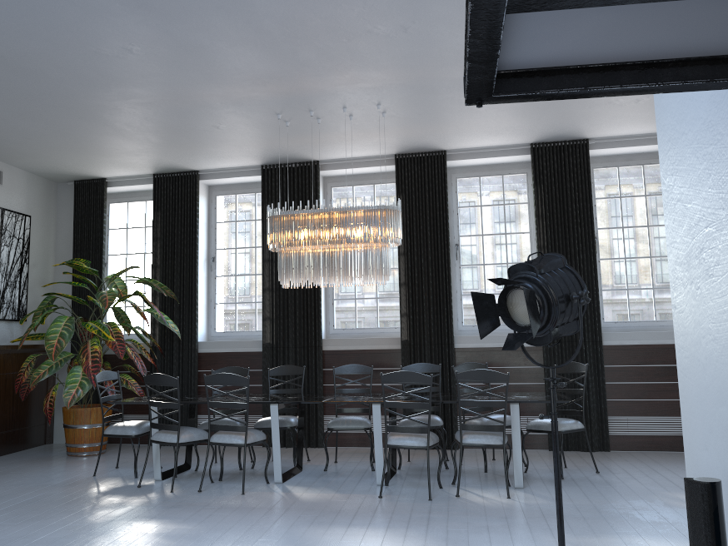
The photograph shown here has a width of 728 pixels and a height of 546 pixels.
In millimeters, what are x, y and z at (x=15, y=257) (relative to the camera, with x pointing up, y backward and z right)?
(180, -8556, -4071)

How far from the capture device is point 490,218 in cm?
862

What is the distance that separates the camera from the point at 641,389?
7.77 meters

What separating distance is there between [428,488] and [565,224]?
362 cm

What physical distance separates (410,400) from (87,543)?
263 centimetres

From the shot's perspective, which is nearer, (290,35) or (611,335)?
(290,35)

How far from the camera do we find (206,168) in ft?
29.3

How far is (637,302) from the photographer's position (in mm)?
8188

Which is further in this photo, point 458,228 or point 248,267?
point 248,267

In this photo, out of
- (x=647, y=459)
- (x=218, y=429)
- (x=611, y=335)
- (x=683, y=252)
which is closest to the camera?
(x=683, y=252)

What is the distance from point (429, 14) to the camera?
4.77 m

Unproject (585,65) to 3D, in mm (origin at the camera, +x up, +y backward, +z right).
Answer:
(604, -2124, 645)

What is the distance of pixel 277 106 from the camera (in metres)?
6.60

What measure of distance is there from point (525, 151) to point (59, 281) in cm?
602

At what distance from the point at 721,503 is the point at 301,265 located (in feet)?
15.8

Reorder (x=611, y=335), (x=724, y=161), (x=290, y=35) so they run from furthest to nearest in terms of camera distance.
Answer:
(x=611, y=335)
(x=290, y=35)
(x=724, y=161)

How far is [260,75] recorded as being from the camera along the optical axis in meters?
5.81

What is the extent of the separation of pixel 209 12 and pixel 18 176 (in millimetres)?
5131

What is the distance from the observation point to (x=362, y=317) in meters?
8.87

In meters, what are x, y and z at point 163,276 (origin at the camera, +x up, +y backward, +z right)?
(-0.04, -9.02, -2.45)

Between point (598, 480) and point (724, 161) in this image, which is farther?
point (598, 480)

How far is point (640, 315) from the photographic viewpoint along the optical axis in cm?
817

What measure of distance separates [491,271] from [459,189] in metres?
1.04
